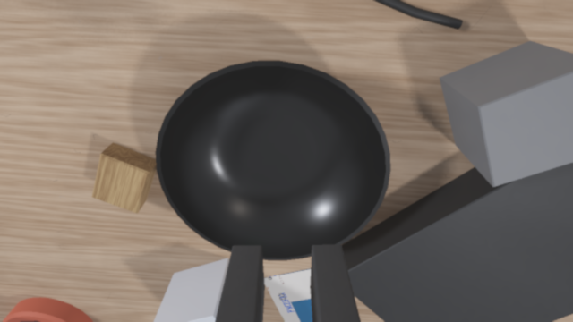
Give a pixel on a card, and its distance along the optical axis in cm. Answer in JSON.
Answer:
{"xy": [292, 295], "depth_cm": 32.6}

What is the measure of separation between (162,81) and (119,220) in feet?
0.456

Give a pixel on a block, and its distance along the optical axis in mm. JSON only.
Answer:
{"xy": [124, 177], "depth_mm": 238}

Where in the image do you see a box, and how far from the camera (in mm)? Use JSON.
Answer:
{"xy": [472, 253], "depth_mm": 248}

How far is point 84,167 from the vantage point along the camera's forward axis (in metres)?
0.259

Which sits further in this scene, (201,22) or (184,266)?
(184,266)

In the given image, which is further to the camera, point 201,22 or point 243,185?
point 243,185

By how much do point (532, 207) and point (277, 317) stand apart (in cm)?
25.5

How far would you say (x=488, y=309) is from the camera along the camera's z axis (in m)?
0.280

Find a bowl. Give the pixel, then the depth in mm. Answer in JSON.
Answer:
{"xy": [273, 159], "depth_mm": 244}

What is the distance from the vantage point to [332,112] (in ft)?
0.704

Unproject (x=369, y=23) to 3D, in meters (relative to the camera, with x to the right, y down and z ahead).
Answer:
(0.051, -0.084, 0.198)

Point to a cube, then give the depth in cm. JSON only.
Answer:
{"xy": [513, 112], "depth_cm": 16.6}

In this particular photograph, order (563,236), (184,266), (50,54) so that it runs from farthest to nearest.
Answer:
(184,266) > (563,236) > (50,54)

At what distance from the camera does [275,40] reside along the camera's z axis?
20.5 cm

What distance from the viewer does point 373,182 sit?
21.9 centimetres

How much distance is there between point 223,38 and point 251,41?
0.018m

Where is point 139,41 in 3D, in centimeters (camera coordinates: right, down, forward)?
(-9.5, -7.7, 20.8)

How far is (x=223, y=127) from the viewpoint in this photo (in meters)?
0.230

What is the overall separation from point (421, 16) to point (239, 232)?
7.54 inches

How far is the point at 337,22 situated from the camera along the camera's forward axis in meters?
0.198

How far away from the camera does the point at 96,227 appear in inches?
11.44
